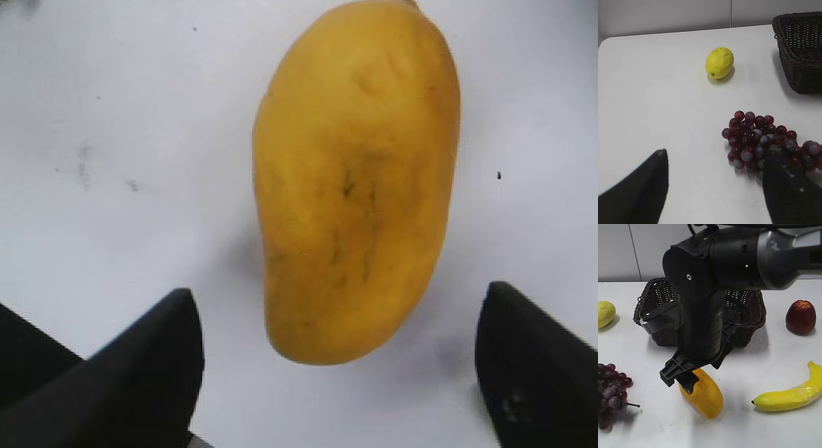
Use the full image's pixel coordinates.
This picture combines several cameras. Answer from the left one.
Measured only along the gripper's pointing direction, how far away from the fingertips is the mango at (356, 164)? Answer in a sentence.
The mango at (356, 164) lies ahead of the gripper tips, along the gripper axis, by 1.4 inches.

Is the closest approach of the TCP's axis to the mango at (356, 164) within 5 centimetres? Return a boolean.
true

